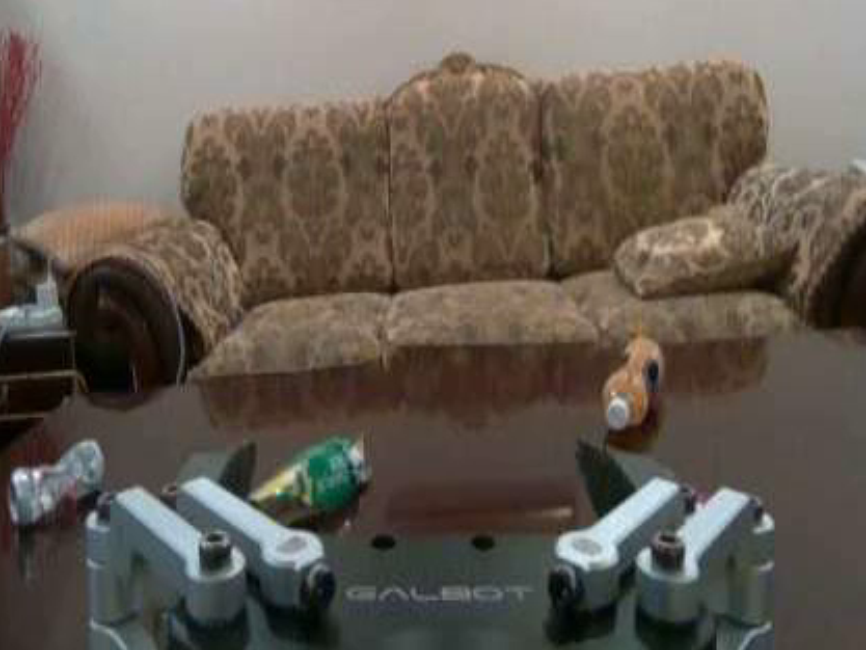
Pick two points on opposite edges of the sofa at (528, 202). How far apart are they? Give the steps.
Actual size ≈ 206.7 cm
Endpoints: (140, 234), (864, 175)
Apparent size = √((864 - 140)² + (234 - 175)²) = 726 px
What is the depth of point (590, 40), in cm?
258.4
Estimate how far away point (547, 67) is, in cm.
260.2
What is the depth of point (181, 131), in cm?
269.0
